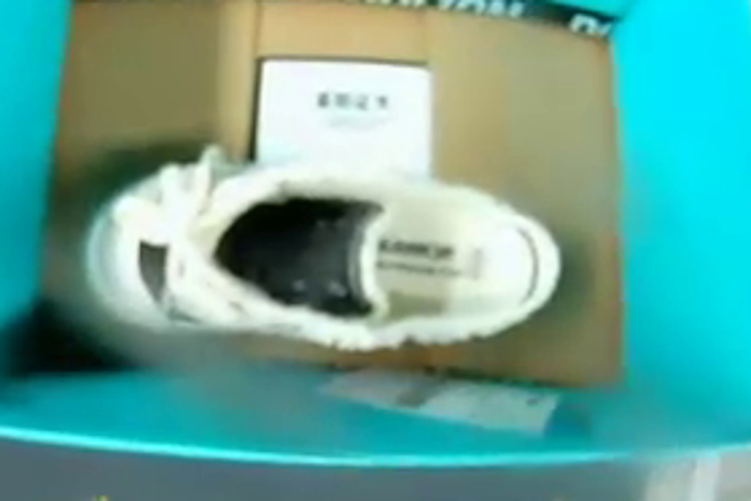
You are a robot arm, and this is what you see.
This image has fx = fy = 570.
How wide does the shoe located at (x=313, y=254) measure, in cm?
Approx. 9 centimeters.

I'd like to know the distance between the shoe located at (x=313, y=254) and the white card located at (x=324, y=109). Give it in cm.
Approx. 12 centimeters.

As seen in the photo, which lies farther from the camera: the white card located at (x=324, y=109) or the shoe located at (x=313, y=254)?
The white card.

